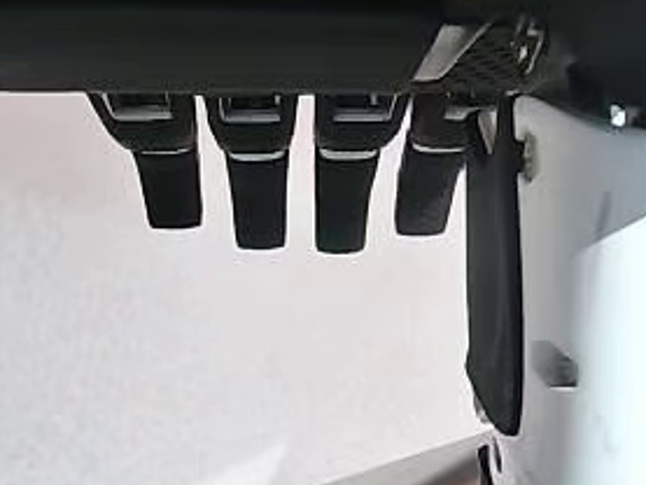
**what depth is the spot at (313, 292) at
No need to be exact.**
0.85 m

**The spot at (82, 148) to the spot at (313, 292), how far? No need to be exact.**
0.30 m

**From the camera, how far is the spot at (94, 124)? No need to be exact.**
0.87 m

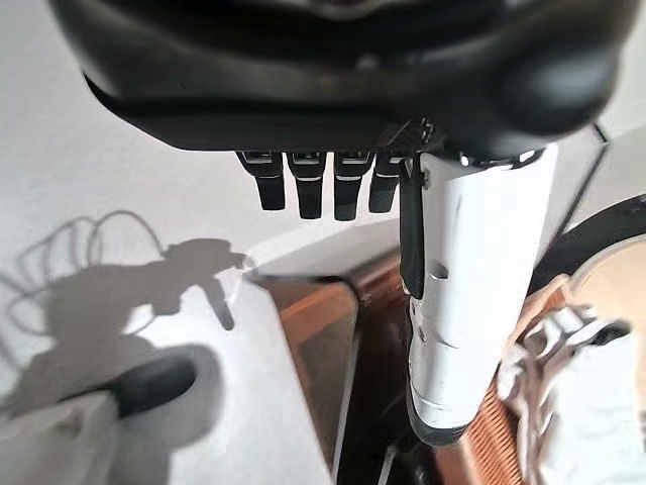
**what depth is the spot at (85, 135) at
No need to be exact.**
0.55 m

**The spot at (145, 386) to the spot at (233, 297), how far? No need to be exact.**
0.18 m

**From the camera, how far is the spot at (196, 439)? No need to be exact.**
0.50 m

